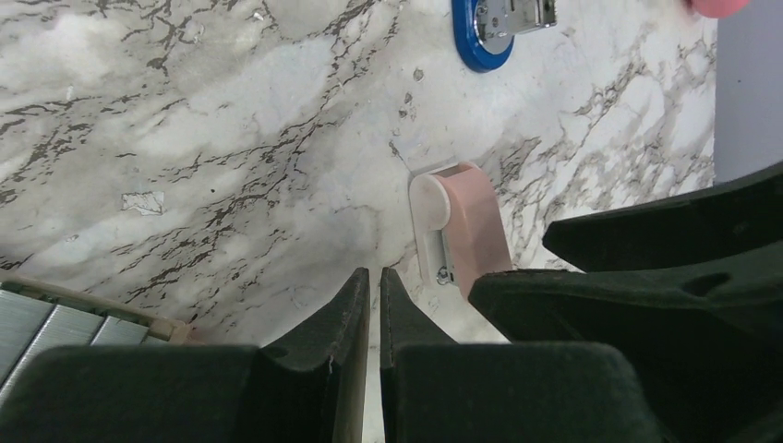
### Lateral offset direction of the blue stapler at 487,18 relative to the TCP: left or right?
right

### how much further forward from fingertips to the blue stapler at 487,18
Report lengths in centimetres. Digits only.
11.2

